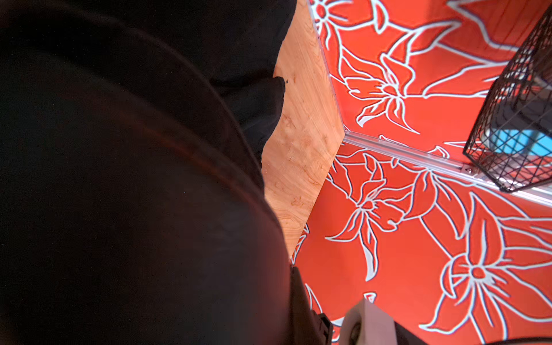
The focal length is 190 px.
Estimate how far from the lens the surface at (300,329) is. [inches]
3 inches or so.

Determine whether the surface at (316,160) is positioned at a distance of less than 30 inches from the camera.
Yes.

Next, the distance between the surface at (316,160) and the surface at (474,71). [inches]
Close to 14 inches.

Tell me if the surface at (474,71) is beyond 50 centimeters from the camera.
No.

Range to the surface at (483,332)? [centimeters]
That's 48 centimeters.

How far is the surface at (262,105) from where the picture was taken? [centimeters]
That's 28 centimeters.

